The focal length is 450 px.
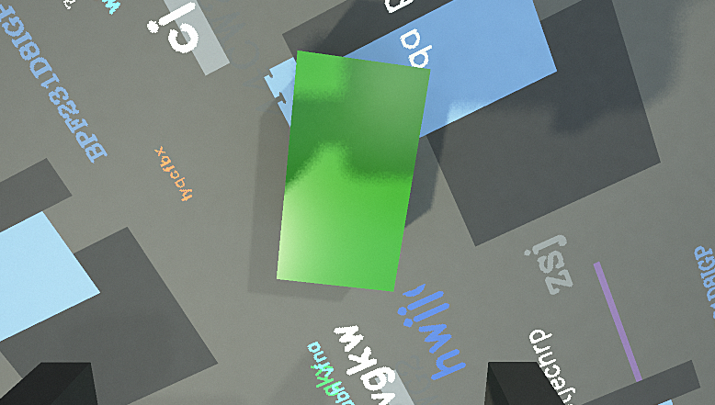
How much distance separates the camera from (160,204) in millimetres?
251

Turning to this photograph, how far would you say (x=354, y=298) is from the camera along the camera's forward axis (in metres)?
0.27

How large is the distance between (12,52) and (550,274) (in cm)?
31.9

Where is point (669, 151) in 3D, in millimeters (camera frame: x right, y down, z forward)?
(176, -29, 251)

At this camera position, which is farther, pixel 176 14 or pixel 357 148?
pixel 176 14

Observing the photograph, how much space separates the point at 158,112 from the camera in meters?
0.24

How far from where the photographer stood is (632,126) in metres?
0.25

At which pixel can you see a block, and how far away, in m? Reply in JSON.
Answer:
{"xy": [349, 170], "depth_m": 0.187}

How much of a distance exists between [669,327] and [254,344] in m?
0.26

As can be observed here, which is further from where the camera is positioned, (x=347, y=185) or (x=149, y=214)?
(x=149, y=214)

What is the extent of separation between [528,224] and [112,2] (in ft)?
0.83

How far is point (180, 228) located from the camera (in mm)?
255

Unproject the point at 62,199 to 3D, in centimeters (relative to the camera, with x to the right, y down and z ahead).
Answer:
(-16.5, -0.2, 24.9)

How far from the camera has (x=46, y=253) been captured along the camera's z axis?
0.842 feet

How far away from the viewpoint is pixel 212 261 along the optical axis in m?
0.26

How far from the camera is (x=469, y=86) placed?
0.785 ft

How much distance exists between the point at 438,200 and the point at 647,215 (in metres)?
0.12
